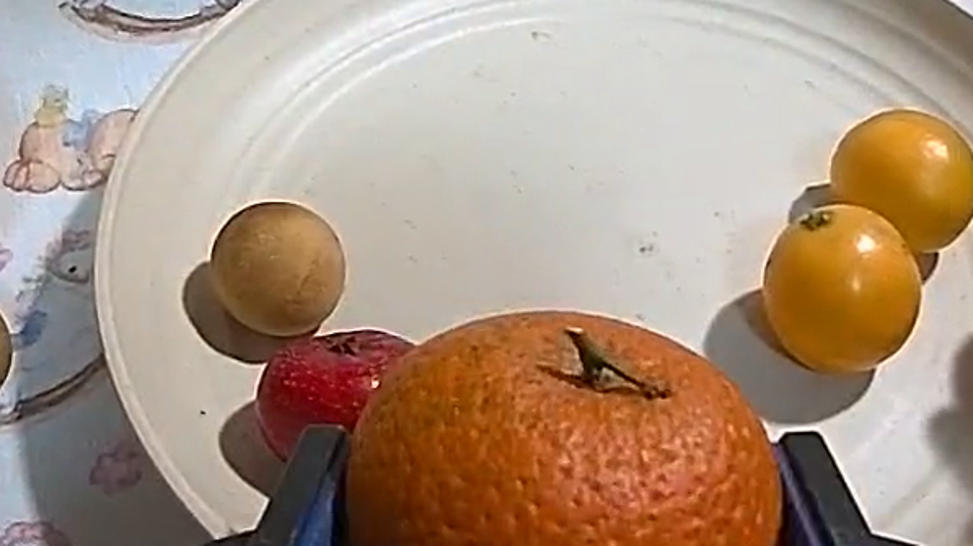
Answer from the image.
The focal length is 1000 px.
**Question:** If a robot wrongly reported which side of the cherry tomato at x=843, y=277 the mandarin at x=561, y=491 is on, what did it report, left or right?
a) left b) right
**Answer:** b

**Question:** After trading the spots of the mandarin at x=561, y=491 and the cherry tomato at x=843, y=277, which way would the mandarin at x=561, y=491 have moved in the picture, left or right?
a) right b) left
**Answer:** a

